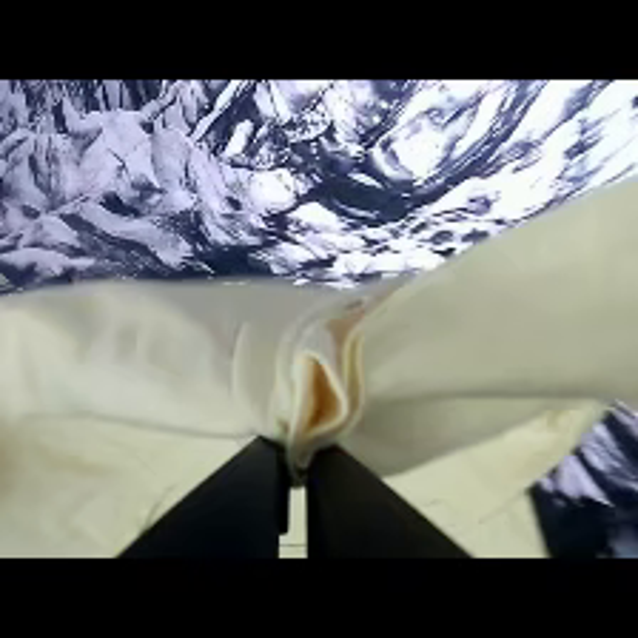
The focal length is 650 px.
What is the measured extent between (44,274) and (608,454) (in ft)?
1.22

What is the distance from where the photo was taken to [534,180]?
33.2 centimetres

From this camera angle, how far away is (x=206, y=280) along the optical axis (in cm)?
41.2

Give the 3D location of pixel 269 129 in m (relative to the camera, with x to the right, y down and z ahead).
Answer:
(-0.006, -0.134, 0.389)

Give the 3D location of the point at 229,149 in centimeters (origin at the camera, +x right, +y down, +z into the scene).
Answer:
(-3.0, -12.5, 39.9)

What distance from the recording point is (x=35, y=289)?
470mm

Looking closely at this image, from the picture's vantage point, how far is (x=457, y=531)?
0.35 metres

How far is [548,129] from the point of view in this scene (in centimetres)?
32.9

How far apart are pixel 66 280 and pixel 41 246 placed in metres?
0.03

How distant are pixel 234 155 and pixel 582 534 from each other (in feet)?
0.93

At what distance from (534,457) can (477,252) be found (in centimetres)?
10.8

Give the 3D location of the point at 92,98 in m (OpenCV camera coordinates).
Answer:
(-0.123, -0.170, 0.435)

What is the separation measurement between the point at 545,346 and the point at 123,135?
29.1cm

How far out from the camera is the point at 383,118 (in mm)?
362

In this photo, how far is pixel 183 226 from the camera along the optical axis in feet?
1.36

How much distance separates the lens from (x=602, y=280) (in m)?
0.31

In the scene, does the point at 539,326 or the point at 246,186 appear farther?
the point at 246,186

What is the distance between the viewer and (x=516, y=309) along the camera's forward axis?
0.31 meters
